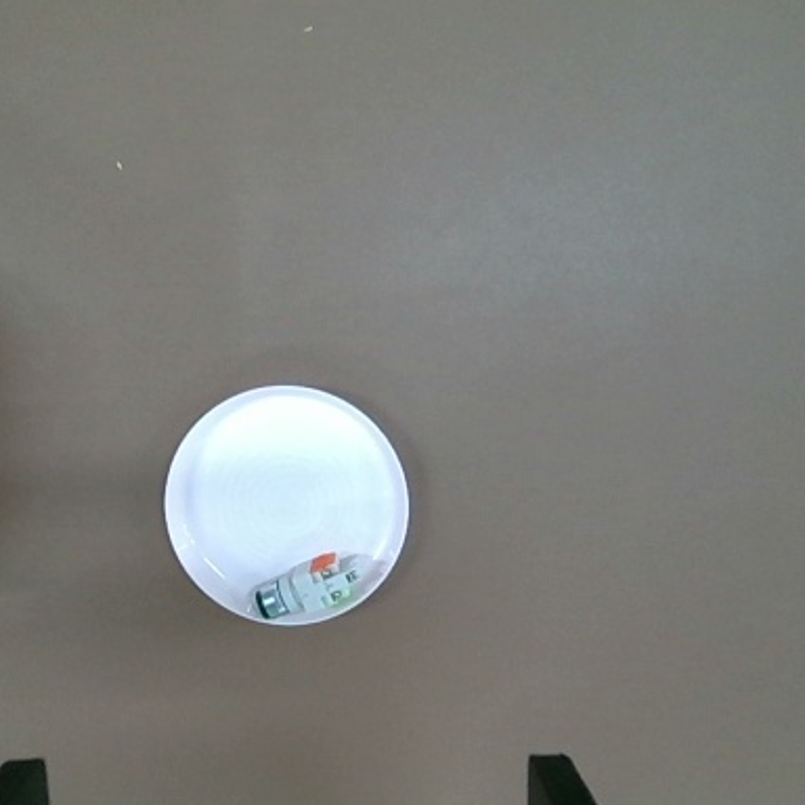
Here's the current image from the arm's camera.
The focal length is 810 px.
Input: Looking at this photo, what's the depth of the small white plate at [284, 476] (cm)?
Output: 62.0
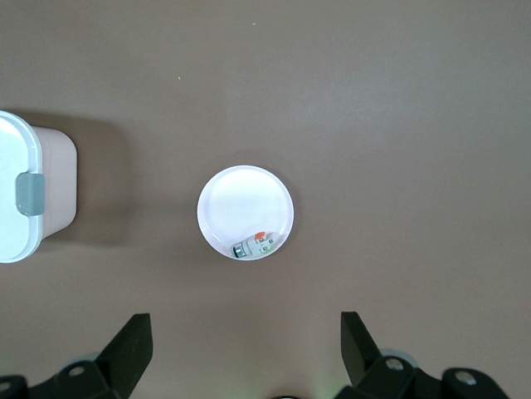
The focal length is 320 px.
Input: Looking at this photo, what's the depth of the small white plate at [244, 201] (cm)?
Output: 62.0
